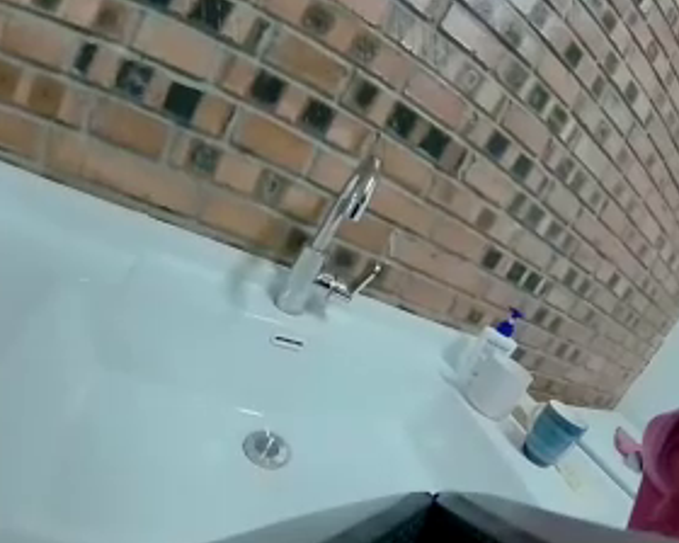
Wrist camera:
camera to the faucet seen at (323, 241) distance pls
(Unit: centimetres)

53.5 centimetres

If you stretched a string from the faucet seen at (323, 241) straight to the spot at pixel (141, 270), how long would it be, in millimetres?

254 millimetres

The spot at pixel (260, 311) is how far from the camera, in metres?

0.538 metres

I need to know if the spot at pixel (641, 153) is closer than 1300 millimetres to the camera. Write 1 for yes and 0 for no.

1

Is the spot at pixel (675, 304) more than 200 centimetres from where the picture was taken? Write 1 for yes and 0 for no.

0

